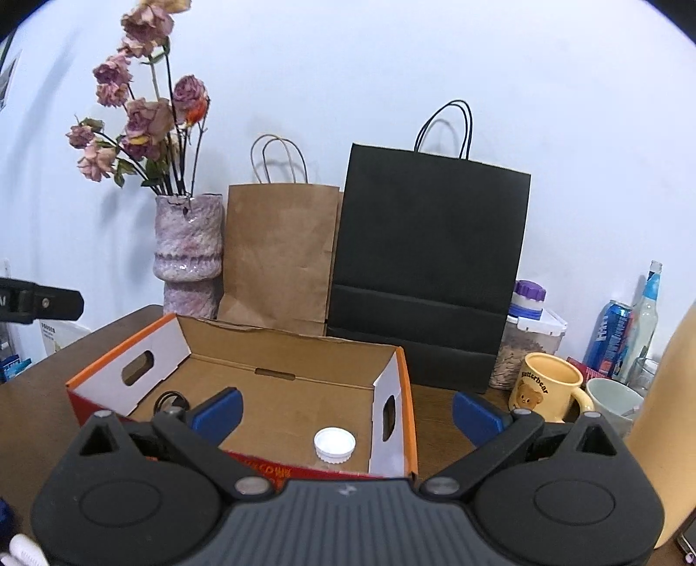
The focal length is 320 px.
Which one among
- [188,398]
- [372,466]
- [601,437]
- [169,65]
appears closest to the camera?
[601,437]

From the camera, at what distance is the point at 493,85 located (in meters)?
0.400

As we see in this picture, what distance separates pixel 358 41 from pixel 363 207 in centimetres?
33.1

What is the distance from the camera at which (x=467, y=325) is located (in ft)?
1.383

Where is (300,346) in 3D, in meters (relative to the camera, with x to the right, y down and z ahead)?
(-0.064, 0.041, 0.415)

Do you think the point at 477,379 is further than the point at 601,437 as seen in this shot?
Yes

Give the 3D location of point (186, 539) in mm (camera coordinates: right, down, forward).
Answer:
(-26, 36, 37)

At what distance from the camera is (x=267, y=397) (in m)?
0.380

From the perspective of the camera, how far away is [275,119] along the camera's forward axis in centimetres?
48.5

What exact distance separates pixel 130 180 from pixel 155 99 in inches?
7.81

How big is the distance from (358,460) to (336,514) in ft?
0.903

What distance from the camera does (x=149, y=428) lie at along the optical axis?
0.075 meters

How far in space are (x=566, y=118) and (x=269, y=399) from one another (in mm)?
650

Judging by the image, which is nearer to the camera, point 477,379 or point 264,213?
point 477,379

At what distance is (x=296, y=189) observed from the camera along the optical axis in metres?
0.468

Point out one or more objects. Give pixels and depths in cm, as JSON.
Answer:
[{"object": "white bottle cap", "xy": [334, 443], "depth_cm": 30.3}, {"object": "yellow bear mug", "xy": [549, 386], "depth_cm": 34.4}]

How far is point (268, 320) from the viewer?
514mm

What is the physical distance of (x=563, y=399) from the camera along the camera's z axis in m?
0.339
